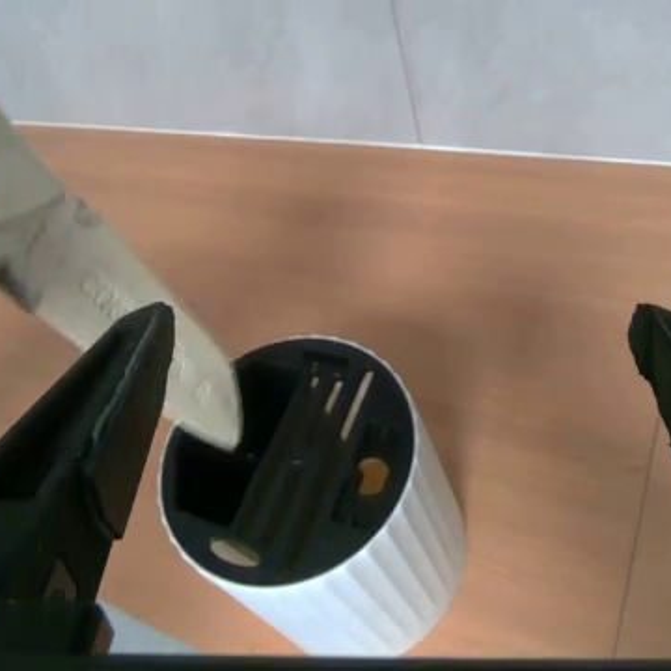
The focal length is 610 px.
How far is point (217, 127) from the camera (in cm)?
89.9
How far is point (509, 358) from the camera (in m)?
0.594
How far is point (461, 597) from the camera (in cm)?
48.0
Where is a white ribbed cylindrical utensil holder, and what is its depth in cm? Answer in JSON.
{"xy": [332, 547], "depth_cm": 30.7}
